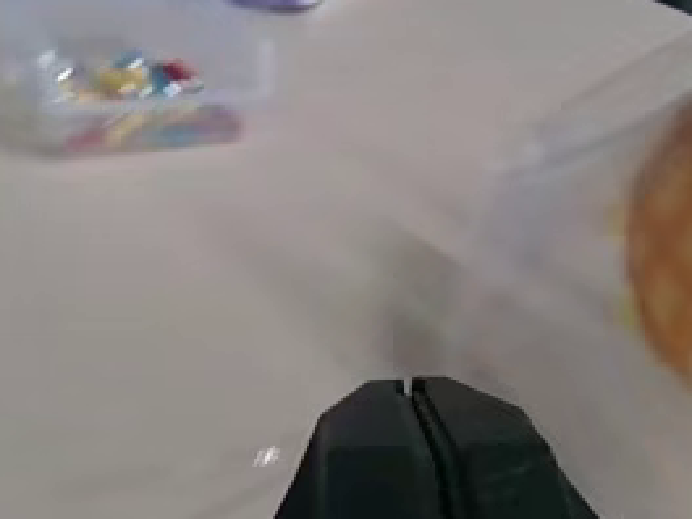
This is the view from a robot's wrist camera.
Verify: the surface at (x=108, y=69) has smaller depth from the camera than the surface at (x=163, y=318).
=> No
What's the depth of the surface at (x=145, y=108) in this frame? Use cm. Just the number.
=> 42.8
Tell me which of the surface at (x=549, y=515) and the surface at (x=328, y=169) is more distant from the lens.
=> surface at (x=328, y=169)
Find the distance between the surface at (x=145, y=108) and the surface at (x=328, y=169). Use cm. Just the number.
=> 7.9
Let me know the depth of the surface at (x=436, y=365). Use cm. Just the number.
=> 32.8
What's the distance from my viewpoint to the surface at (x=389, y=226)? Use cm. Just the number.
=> 40.3
